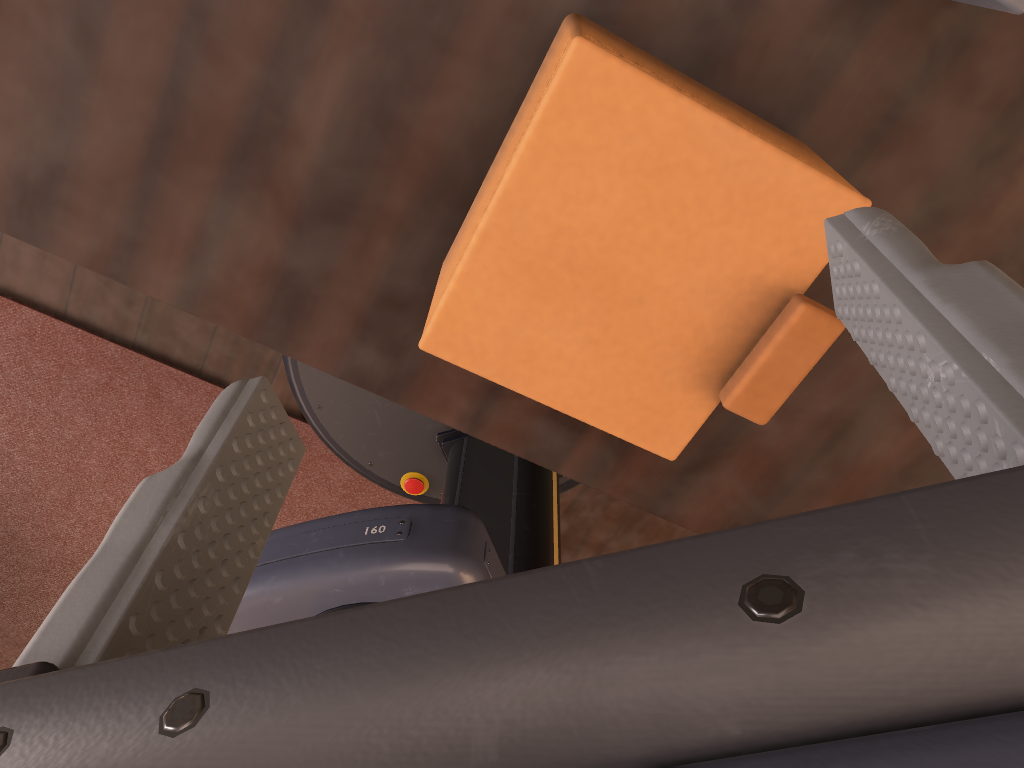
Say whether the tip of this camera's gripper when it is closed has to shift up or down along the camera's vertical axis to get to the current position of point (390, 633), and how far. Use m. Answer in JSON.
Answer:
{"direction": "down", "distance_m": 0.030}

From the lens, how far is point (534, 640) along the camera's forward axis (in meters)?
0.063

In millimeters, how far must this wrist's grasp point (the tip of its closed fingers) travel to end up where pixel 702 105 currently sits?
192

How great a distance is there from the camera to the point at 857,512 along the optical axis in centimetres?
6.4

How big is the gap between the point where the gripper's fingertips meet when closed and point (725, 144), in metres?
0.194

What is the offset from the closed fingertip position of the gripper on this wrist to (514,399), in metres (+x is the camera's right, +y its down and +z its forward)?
(-0.004, 0.017, 0.329)

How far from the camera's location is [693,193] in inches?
12.63

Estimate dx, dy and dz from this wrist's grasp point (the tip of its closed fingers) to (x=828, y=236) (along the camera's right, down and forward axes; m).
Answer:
(0.051, -0.018, -0.016)

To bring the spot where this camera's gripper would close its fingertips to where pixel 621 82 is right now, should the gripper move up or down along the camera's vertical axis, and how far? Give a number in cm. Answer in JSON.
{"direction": "up", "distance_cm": 10.7}

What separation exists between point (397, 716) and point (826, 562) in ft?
0.115

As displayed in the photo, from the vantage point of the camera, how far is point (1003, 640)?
5.1 centimetres

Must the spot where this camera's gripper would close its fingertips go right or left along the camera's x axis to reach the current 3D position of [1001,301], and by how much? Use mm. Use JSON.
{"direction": "right", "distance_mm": 58}

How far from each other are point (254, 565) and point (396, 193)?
0.312 metres

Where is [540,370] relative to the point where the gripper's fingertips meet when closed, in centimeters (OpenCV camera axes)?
(0.8, 0.2, 21.0)

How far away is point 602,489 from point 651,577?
0.460m

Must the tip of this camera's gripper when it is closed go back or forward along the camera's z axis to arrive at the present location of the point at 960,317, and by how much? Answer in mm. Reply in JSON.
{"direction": "back", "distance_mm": 54}

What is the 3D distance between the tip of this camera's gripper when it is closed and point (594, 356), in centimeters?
20.8

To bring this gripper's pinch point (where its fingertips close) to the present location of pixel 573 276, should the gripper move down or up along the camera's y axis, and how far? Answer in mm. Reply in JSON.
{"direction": "up", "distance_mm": 39}

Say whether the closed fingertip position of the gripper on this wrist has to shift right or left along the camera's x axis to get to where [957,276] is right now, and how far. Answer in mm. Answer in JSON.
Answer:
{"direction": "right", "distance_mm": 57}

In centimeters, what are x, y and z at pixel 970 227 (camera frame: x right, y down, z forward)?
(24.4, -8.3, 42.0)
